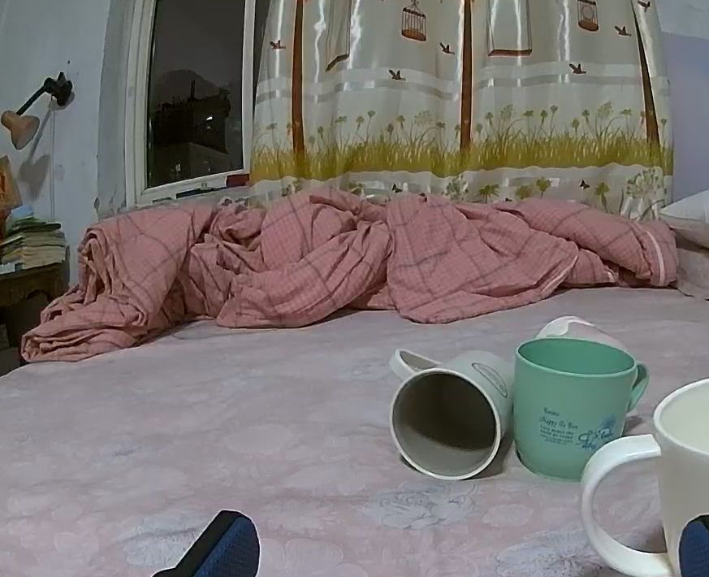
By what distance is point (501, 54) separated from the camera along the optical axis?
3.962ft

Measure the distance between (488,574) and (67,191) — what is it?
1.75 metres

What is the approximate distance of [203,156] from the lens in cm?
161.0

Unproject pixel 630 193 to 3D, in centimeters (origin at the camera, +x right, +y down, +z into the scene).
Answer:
(71.3, -27.8, 117.2)

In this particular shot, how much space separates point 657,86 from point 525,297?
2.541ft

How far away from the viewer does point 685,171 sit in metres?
1.19

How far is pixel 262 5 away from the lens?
1.48 metres

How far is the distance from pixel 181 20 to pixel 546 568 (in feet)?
6.39

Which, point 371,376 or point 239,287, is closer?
point 371,376

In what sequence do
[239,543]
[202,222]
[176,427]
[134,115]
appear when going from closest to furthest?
[239,543]
[176,427]
[202,222]
[134,115]

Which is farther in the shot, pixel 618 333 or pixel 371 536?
pixel 618 333

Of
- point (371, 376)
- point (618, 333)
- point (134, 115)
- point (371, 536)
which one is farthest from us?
point (134, 115)

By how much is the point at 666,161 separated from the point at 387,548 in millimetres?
1317

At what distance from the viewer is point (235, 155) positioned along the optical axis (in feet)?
5.18

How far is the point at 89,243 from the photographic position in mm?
944

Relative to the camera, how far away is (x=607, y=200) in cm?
119.4

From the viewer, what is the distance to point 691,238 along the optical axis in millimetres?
1022

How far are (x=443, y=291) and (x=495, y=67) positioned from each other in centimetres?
67.9

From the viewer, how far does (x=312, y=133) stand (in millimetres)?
1333

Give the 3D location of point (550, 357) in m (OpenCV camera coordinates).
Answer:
(0.148, 0.051, 0.356)

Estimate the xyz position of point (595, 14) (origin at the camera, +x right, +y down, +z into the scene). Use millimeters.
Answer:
(589, -778, 1099)

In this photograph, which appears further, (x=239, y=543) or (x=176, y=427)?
(x=176, y=427)

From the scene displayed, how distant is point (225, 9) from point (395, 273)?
1.24 metres
